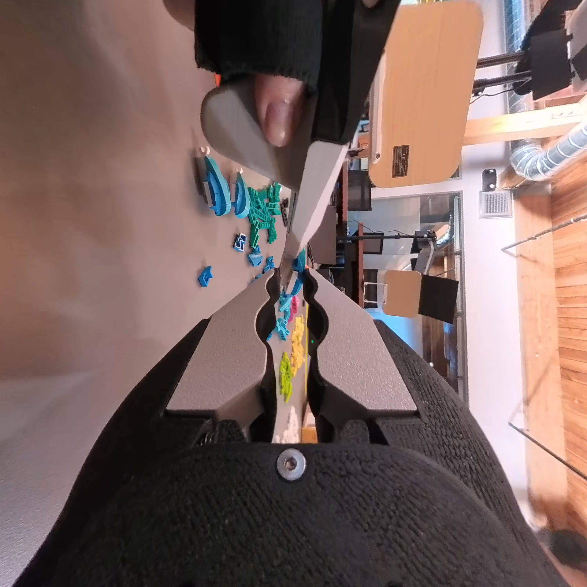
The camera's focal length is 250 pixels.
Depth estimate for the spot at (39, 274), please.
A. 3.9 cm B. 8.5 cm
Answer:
B
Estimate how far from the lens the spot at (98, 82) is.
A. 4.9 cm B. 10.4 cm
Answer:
B
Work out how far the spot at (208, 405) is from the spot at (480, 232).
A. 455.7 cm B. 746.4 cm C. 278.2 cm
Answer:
A
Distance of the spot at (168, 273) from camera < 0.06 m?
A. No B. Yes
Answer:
A
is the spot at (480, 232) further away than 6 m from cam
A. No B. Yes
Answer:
A
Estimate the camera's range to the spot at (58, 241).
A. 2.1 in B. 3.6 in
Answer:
B
